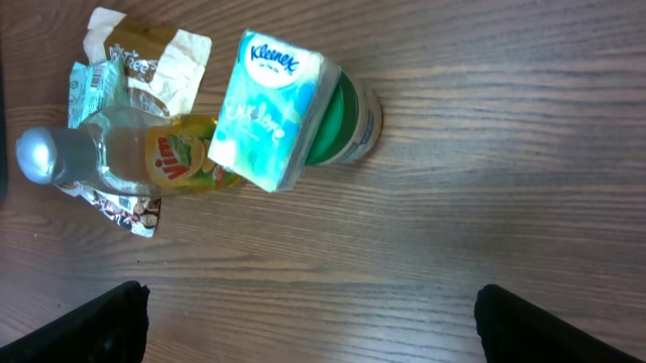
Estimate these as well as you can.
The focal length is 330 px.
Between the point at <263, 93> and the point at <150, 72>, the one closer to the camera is the point at <263, 93>.
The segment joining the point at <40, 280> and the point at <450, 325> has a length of 0.583 m.
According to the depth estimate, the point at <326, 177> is 0.278 m from the camera.
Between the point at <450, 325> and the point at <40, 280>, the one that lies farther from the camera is the point at <40, 280>.
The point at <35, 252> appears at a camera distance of 0.496 m.
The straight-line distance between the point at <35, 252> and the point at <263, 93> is 0.546 m.
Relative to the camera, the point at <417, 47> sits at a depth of 0.238 m.
